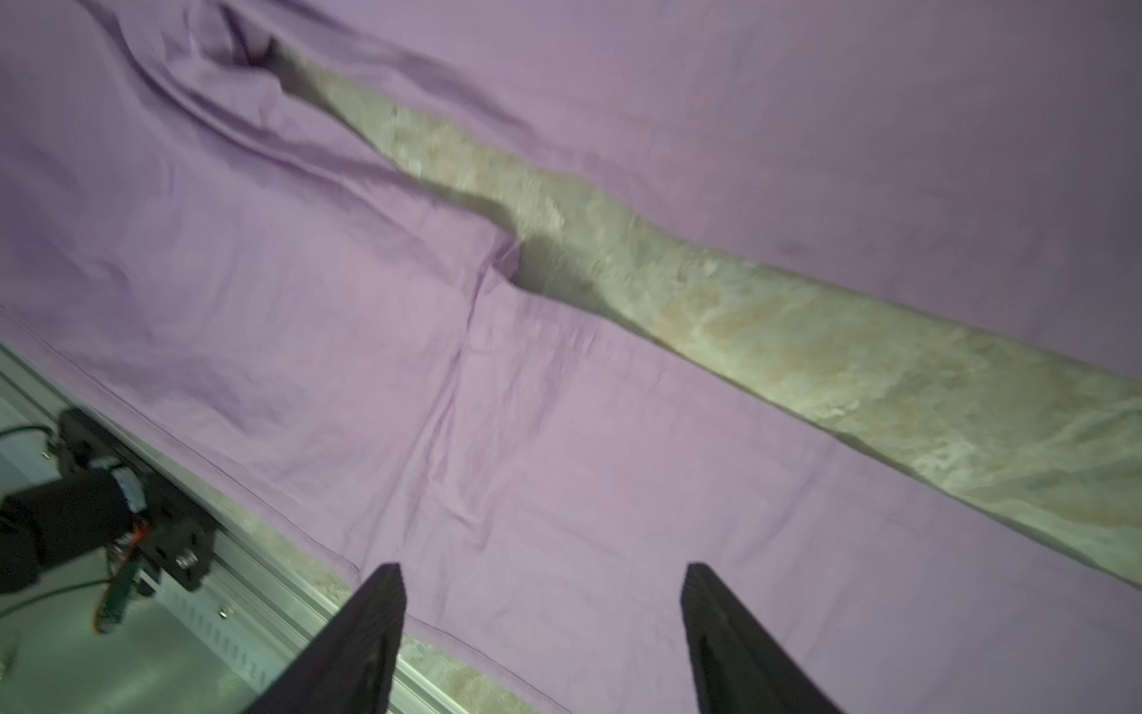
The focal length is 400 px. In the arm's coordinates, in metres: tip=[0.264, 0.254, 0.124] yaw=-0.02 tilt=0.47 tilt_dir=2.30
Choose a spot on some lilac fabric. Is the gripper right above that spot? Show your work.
Lilac fabric: at (279, 310)
Where the gripper would land: (624, 441)
Error right in the picture ≈ -0.221 m
Error up in the picture ≈ 0.056 m
Picture right, in the arm's axes = (cos(yaw), sin(yaw)) = (cos(-0.02), sin(-0.02)) = (1.000, -0.020)
Picture up, in the arm's axes = (-sin(yaw), cos(yaw)) = (0.020, 1.000)
Move = error right × picture right + error up × picture up = -0.221 × (1.000, -0.020) + 0.056 × (0.020, 1.000) = (-0.220, 0.060) m
New position = tip + move = (0.264, 0.254) + (-0.220, 0.060) = (0.044, 0.314) m
Length of the move = √((-0.220)² + 0.060²) = 0.228 m
Lined up (within 0.02 m)? 0.228 ≥ 0.02, so no
